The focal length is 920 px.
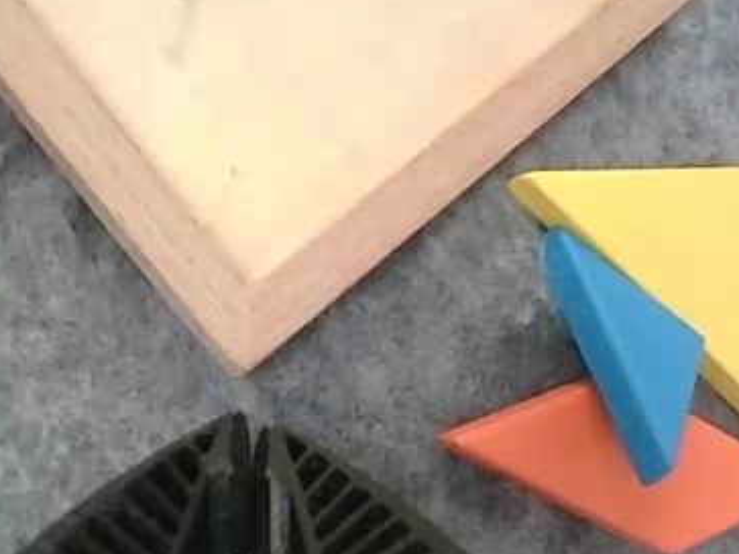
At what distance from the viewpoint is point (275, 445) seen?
5.03 inches

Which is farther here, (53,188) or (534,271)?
(534,271)

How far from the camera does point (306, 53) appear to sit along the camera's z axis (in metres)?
0.16

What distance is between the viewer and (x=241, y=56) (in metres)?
0.16

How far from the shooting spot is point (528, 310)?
17.4 cm

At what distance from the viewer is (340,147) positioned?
0.16m

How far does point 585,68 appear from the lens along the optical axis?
0.584 ft

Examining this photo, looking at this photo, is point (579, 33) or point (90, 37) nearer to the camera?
point (90, 37)

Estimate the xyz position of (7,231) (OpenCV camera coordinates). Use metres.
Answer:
(-0.057, -0.007, 0.143)

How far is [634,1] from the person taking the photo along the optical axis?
7.27 inches

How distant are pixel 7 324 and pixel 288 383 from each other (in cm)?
4.7

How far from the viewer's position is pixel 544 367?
17.3 cm

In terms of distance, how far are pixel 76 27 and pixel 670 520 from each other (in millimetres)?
134

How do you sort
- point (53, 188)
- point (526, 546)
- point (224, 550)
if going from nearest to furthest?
point (224, 550) → point (53, 188) → point (526, 546)

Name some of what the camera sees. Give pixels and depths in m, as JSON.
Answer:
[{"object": "tray", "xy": [159, 251], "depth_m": 0.142}]

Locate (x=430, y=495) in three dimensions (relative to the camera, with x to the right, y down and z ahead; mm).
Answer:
(11, 38, 161)

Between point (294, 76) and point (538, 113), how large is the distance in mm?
45

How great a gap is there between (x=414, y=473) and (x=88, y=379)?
0.190 ft
